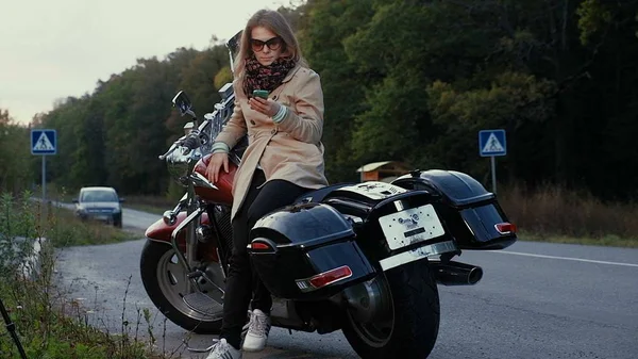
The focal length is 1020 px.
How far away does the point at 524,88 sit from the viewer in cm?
3862

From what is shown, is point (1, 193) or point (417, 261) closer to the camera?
point (417, 261)

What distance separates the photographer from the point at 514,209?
25.9 m

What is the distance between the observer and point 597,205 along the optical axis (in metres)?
24.5

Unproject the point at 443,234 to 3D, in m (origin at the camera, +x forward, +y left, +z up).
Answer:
(4.64, -0.57, -0.25)

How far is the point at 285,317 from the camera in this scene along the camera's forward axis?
5.21 meters

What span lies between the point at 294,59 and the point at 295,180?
2.11ft

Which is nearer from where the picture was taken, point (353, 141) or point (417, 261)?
point (417, 261)

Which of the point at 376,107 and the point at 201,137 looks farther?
the point at 376,107

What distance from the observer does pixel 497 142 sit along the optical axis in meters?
25.7

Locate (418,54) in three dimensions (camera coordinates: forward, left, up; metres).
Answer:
(44.25, -4.32, 5.41)

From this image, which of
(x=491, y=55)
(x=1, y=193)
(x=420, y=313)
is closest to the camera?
(x=420, y=313)

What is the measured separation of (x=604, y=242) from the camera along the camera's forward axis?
61.3ft

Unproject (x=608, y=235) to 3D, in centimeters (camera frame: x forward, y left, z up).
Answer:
(2081, -592, -115)

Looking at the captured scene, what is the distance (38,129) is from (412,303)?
2299 centimetres

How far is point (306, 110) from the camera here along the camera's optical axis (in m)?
5.11

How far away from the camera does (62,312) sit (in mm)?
6746

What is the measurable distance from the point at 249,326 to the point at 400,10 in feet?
131

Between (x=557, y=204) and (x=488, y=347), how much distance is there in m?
19.1

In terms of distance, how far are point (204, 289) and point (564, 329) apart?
256 centimetres

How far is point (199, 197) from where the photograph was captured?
5.95m

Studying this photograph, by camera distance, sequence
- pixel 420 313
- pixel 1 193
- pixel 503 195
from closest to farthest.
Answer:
pixel 420 313 → pixel 1 193 → pixel 503 195

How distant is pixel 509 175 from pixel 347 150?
10796mm
